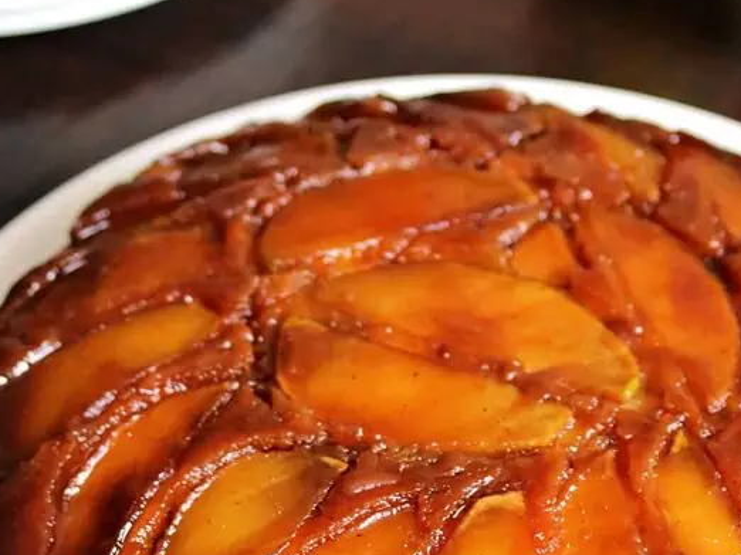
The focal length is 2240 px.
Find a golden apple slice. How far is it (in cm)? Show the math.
Pixel: (481, 322)
Endpoints: (324, 286), (633, 359)
Span in pixels = √((633 − 324)² + (359 − 286)²) = 318 px
Actual span ≈ 8.0 cm
Distance = focal length × actual span / span in pixels = 2240 × 8.0 / 318 = 56.4 cm
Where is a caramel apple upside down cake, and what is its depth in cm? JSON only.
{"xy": [460, 486], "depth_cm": 52.5}
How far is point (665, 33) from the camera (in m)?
0.752
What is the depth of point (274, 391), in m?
0.549
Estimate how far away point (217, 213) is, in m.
0.592
